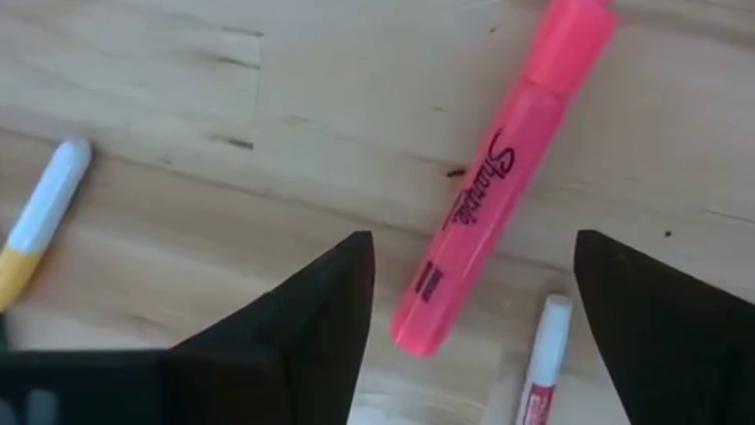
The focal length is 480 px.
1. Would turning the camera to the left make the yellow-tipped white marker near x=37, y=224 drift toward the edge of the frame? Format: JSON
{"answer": "no"}
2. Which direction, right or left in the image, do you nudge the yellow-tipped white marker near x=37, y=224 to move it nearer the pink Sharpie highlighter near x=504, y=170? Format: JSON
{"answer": "right"}
